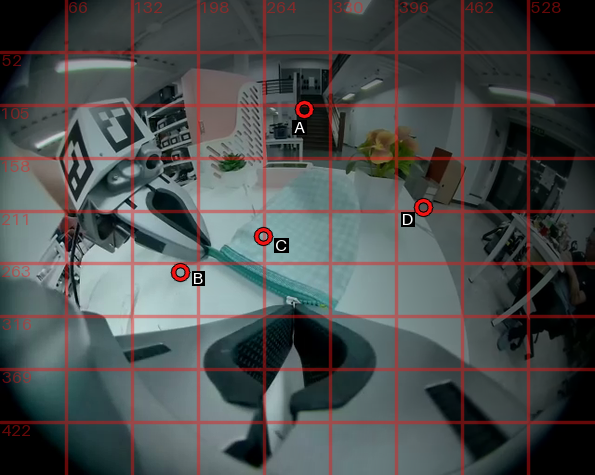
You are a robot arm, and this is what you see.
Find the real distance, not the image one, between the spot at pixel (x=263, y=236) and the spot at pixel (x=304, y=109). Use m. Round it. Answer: 5.3
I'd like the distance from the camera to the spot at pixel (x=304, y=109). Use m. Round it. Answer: 3.6
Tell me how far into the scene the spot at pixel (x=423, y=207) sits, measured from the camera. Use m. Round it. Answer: 1.8
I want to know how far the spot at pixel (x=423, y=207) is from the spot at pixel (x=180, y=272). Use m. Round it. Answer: 2.9
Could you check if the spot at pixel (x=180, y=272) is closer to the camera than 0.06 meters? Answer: no
